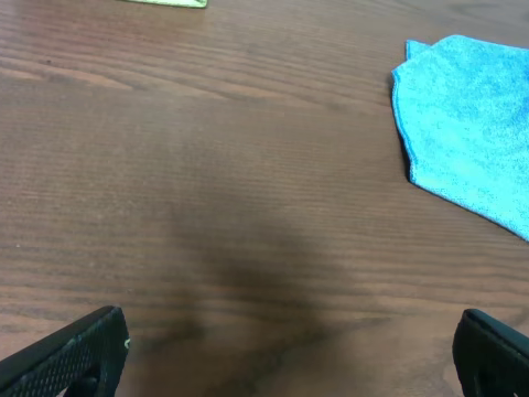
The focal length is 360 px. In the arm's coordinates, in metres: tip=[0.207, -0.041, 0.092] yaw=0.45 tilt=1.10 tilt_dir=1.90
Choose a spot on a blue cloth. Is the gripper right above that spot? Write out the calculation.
Blue cloth: at (516, 145)
Spot straight below the gripper: (236, 386)
Offset right in the image: about 0.249 m
Offset up in the image: about 0.216 m
Image right, in the arm's axes = (cos(yaw), sin(yaw)) = (cos(0.45), sin(0.45)) = (0.900, 0.435)
Image up, in the arm's axes = (-sin(yaw), cos(yaw)) = (-0.435, 0.900)
Move = offset right * image right + offset up * image up = 0.249 * (0.900, 0.435) + 0.216 * (-0.435, 0.900) = (0.130, 0.303) m
Target = tip + move = (0.207, -0.041) + (0.130, 0.303) = (0.337, 0.262) m
Length of the move = sqrt(0.130^2 + 0.303^2) = 0.330 m
Lined up (within 0.02 m)? 0.330 >= 0.02, so no
